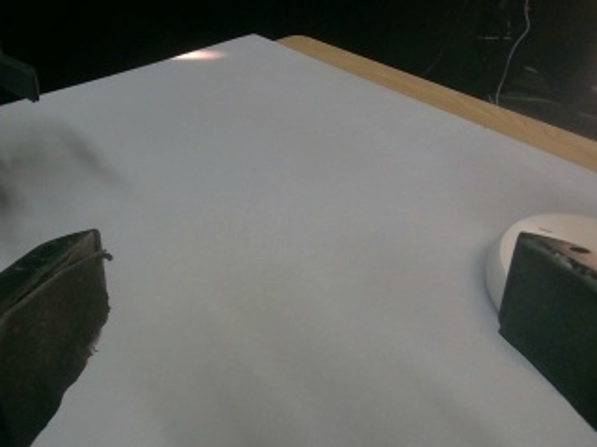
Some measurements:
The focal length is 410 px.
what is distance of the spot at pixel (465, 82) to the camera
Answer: The spot at pixel (465, 82) sits about 176.3 cm away.
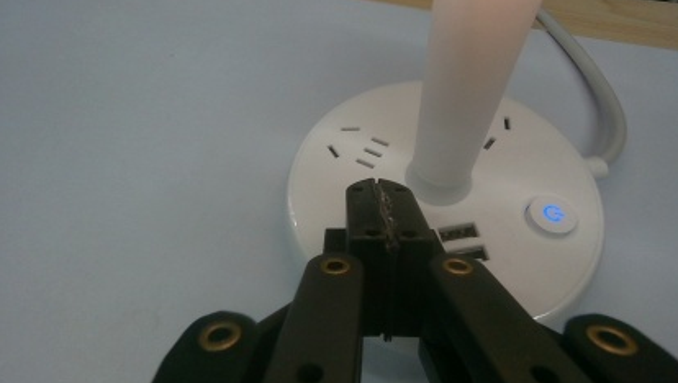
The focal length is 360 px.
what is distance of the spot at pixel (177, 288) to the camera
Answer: The spot at pixel (177, 288) sits about 14.8 cm away.
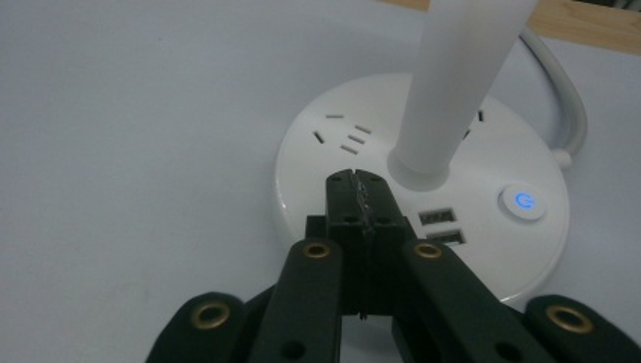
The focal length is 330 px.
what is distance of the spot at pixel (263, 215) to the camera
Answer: The spot at pixel (263, 215) sits about 15.5 cm away.
